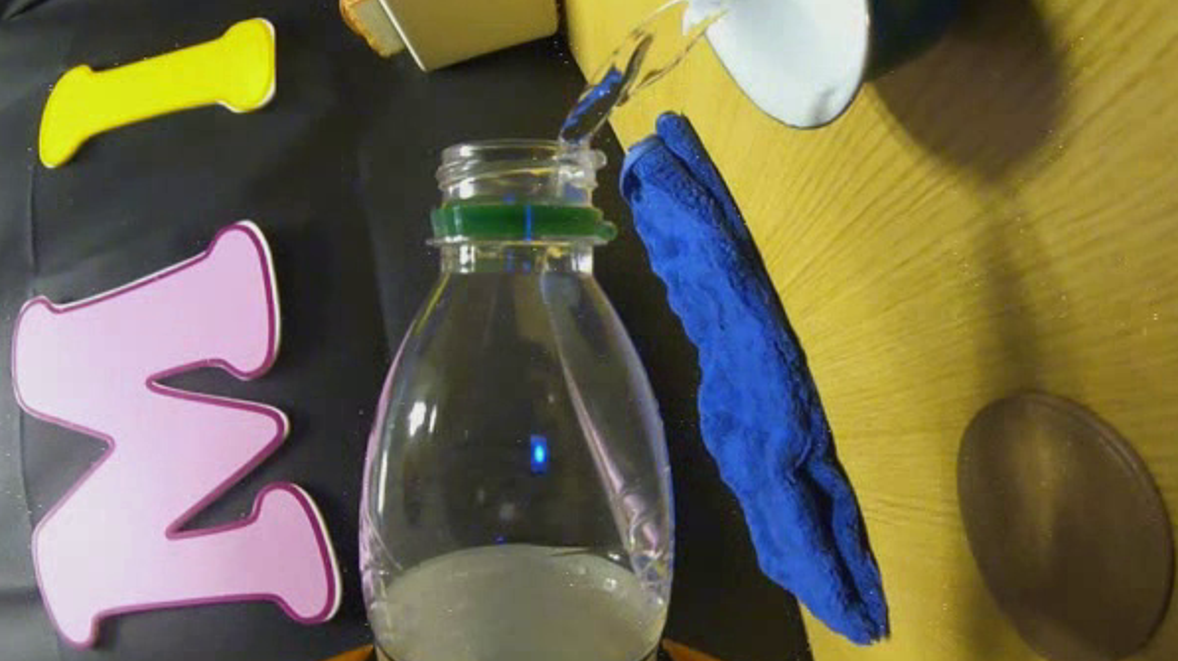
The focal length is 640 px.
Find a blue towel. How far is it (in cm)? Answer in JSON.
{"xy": [766, 433], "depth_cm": 29.4}
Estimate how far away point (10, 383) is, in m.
0.488
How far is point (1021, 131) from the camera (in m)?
0.082
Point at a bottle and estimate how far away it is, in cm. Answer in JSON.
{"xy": [521, 492], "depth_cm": 9.7}
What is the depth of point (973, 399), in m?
0.133
